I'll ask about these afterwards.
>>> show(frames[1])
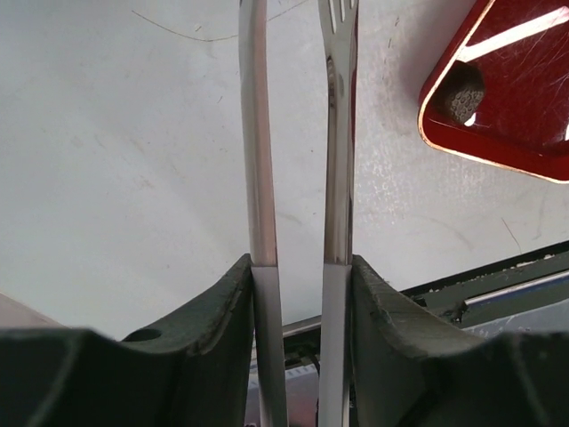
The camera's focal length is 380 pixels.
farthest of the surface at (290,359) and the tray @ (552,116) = The surface at (290,359).
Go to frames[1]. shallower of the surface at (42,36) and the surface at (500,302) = The surface at (42,36).
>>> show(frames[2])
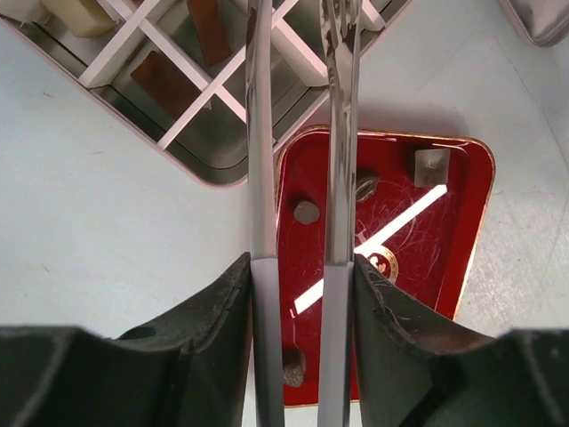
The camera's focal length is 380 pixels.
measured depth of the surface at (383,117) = 274 mm.
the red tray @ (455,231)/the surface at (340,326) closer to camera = The surface at (340,326).
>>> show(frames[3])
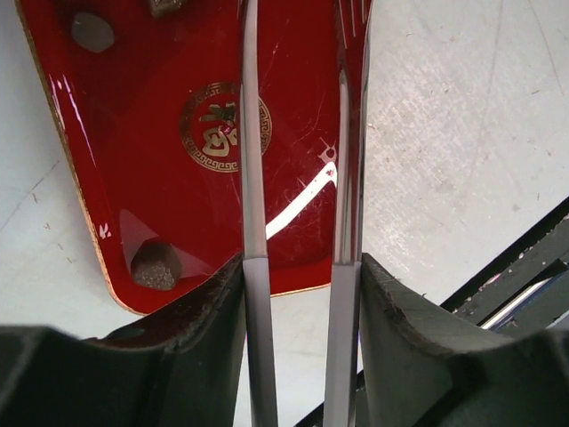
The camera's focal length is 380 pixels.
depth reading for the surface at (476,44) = 245 mm.
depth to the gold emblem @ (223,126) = 234 mm.
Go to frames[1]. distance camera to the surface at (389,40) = 202 mm.
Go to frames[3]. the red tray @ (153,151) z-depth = 234 mm.
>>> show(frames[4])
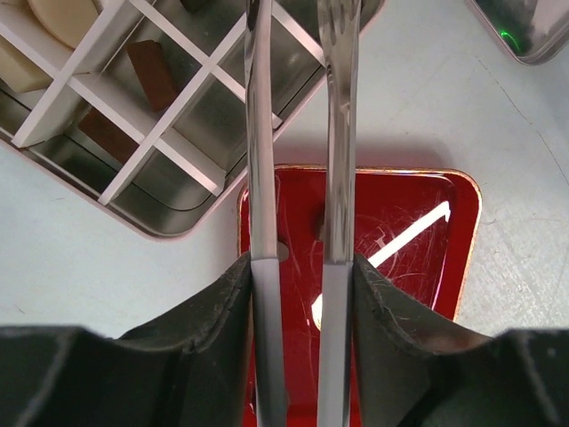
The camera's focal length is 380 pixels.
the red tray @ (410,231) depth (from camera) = 280 mm.
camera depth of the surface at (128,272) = 277 mm.
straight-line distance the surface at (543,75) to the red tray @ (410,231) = 140 mm.
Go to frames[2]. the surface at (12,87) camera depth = 235 mm.
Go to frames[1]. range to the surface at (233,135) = 238 mm.
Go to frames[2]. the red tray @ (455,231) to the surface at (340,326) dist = 234 mm.
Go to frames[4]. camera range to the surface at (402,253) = 286 mm.
